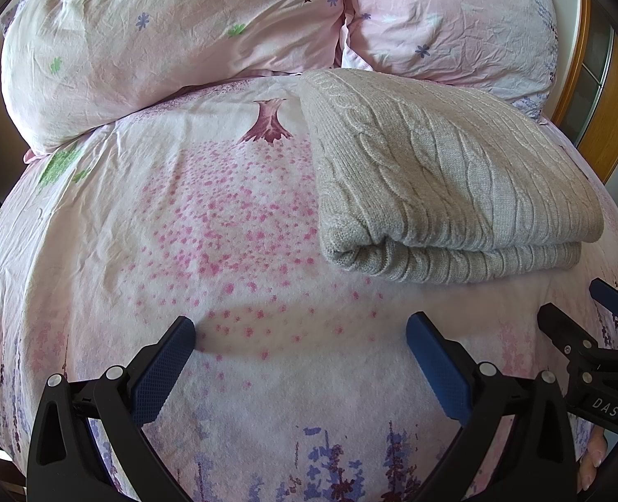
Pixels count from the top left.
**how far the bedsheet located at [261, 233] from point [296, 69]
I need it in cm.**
about 25.8 centimeters

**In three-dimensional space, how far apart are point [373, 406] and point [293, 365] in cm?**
about 3.9 centimeters

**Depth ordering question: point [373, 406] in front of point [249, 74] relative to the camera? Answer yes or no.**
yes

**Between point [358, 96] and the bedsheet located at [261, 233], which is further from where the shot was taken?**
the bedsheet located at [261, 233]

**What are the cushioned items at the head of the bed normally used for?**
They are pillows, used to support the head while sleeping or resting.

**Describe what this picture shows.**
A folded beige cable-knit item lies on a bed with a pink and purple patterned sheet and matching pillows, with black gripper fingers with blue pads in the foreground and part of another gripper at the right edge.

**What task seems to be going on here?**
Folding or handling a knitted item

